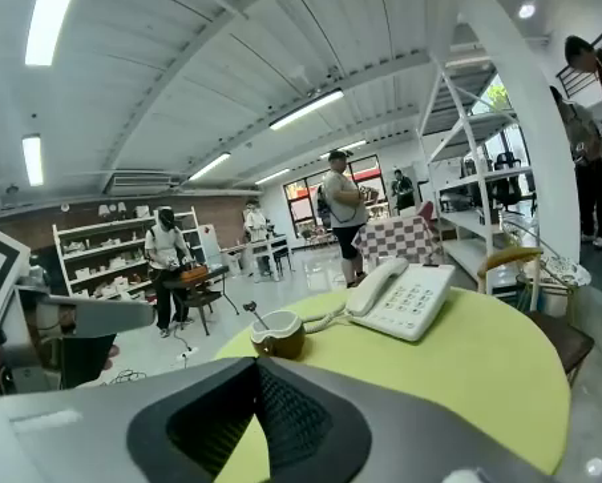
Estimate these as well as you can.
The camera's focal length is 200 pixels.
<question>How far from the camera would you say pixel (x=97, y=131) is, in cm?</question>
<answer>154.4 cm</answer>
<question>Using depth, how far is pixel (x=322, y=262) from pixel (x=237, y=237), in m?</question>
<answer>2.269 m</answer>
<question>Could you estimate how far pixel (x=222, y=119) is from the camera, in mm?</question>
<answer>2641 mm</answer>
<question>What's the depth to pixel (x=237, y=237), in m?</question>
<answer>4.920 m</answer>
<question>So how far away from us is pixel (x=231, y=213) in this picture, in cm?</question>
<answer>498.6 cm</answer>
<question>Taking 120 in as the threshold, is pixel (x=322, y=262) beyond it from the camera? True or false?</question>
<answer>true</answer>
